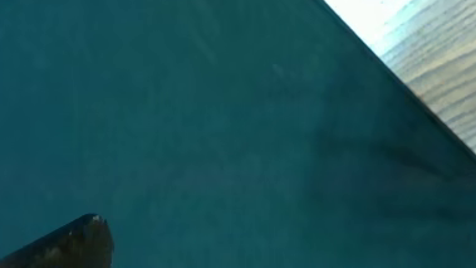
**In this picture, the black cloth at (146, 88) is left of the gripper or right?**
That's left.

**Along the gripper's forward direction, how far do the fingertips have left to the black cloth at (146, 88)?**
The black cloth at (146, 88): 22.3 centimeters.

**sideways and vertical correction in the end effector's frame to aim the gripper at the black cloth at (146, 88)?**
Move the gripper 12.5 centimeters to the left and 6.5 centimeters down.

